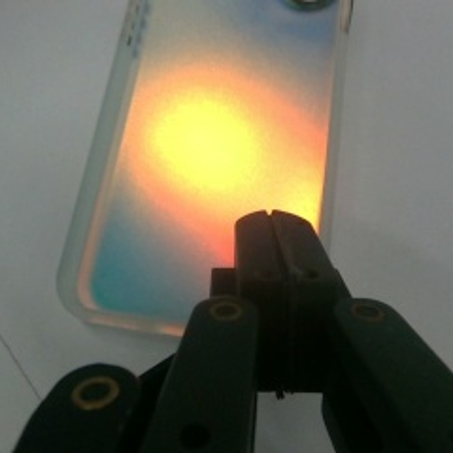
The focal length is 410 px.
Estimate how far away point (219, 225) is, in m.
0.121
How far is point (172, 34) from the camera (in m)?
0.141
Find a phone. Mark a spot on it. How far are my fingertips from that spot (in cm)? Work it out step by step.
Where the fingertips would meet: at (263, 257), depth ≈ 11.2 cm
Phone: at (214, 148), depth ≈ 12.7 cm
Forward = object depth - fingertip depth = 12.7 - 11.2 = 1.5 cm
Right of the fingertips ≈ -1.4 cm
Down from the fingertips ≈ -3.3 cm
Total distance = √(forward² + right² + down²) = √(1.5² + (-1.4)² + (-3.3)²) = 3.9 cm
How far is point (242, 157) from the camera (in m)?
0.125
